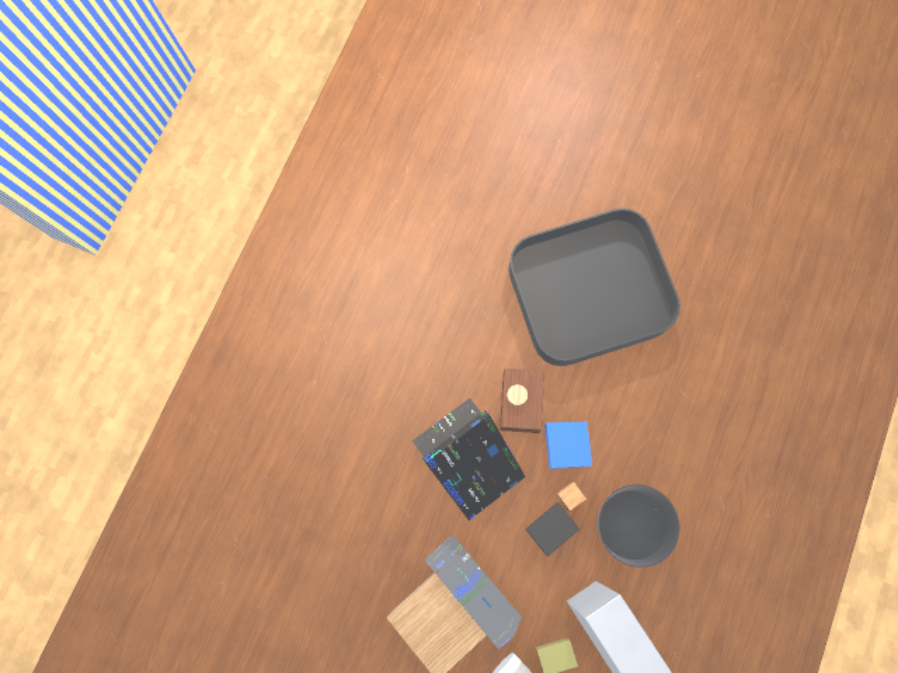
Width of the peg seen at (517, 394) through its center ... 3.0cm
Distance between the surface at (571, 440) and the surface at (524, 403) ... 10.0cm
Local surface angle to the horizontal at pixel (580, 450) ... 25°
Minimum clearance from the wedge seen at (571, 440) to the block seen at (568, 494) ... 2.3cm
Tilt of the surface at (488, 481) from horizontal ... 56°
